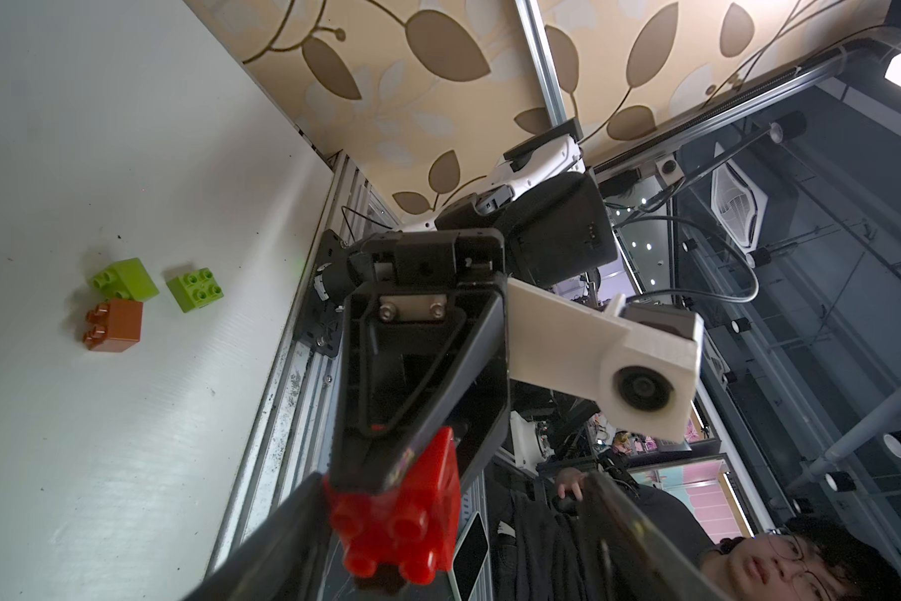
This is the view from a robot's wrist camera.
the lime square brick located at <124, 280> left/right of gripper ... left
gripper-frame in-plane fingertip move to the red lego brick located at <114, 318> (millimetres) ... 260 left / 38 down
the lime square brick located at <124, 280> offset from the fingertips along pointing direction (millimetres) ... 180
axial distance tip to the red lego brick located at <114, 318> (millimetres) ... 158
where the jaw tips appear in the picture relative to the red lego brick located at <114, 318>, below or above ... below
